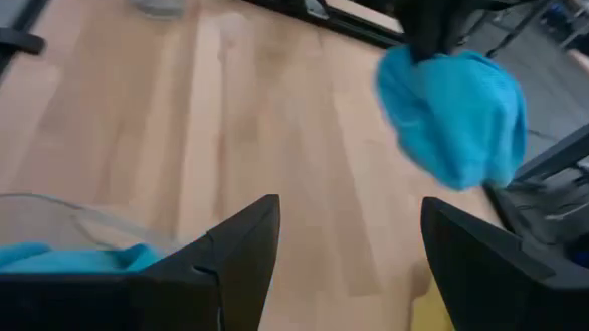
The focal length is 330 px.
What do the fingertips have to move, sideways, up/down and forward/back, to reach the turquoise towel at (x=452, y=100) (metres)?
0.088m right, 0.005m up, 0.153m forward

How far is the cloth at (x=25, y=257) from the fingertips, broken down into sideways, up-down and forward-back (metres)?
0.205m left, 0.082m down, 0.077m forward

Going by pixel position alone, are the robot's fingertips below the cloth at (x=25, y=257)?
no

